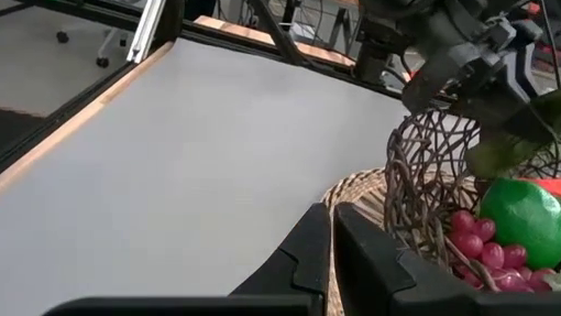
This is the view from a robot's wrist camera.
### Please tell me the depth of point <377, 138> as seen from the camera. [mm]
In this image, the depth of point <377, 138> is roughly 509 mm.

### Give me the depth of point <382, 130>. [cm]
The estimated depth of point <382, 130> from the camera is 52.9 cm.

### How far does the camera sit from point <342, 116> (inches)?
Point <342, 116> sits 21.2 in from the camera.

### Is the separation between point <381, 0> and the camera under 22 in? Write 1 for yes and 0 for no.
1

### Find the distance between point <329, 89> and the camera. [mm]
From where the picture was taken, point <329, 89> is about 603 mm away.

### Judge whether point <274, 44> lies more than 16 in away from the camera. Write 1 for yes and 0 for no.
1

